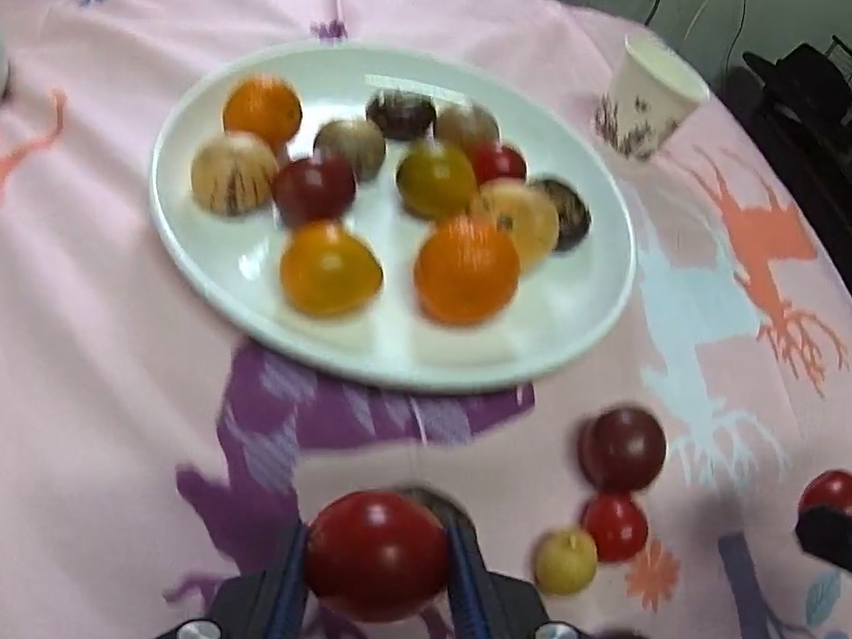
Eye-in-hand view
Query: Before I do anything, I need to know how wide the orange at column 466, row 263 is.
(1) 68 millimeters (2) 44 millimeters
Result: 2
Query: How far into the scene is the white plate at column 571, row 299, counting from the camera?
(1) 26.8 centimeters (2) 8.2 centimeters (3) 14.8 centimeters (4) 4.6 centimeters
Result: 1
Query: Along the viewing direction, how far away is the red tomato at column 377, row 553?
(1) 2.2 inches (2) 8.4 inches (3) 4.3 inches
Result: 3
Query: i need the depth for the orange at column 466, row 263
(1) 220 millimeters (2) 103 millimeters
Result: 1
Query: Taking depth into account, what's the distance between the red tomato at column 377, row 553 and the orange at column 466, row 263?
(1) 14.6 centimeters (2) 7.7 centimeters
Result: 1
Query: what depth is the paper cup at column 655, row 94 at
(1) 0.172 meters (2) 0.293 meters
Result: 2
